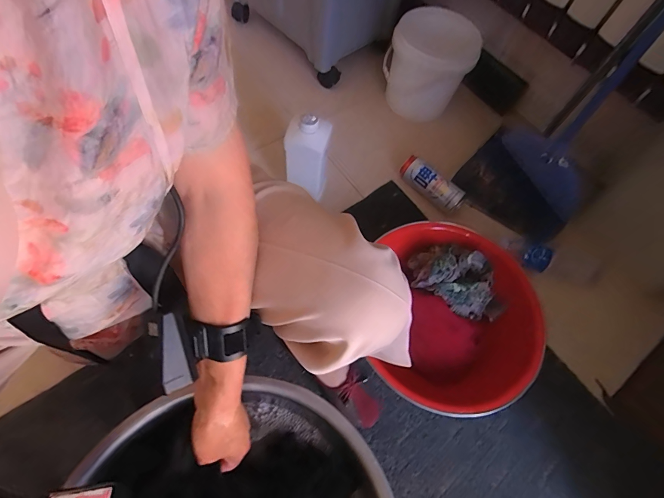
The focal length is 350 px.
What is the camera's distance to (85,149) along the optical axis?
6.45 inches

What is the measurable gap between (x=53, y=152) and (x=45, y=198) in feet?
0.102

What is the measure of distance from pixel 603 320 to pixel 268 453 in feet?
2.545

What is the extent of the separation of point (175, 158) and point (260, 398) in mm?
354

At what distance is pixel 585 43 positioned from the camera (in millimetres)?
732

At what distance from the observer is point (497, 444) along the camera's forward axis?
63.8 cm

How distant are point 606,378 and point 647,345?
11.7 cm

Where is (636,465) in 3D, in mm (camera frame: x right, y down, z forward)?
(546, 388, 621)

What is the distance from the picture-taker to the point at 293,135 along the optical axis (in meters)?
0.659

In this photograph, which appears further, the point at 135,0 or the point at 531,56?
the point at 531,56

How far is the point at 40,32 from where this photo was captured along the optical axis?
13.4cm

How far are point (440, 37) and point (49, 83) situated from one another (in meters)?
0.932

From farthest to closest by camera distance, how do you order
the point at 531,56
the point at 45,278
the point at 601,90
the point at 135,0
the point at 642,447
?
the point at 531,56 → the point at 601,90 → the point at 642,447 → the point at 45,278 → the point at 135,0

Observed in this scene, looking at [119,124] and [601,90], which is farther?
[601,90]

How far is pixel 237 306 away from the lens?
0.309 meters

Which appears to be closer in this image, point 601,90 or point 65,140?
point 65,140

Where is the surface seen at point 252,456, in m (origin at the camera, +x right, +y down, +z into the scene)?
(-0.100, 0.260, 0.435)

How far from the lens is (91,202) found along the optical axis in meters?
0.185

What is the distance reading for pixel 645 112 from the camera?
0.727m

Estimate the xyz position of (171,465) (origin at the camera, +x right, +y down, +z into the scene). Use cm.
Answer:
(-18.1, 24.4, 39.0)

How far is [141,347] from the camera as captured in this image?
65.7 centimetres

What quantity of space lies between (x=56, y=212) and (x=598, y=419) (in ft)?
2.888

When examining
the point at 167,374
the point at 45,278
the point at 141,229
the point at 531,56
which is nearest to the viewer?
the point at 45,278
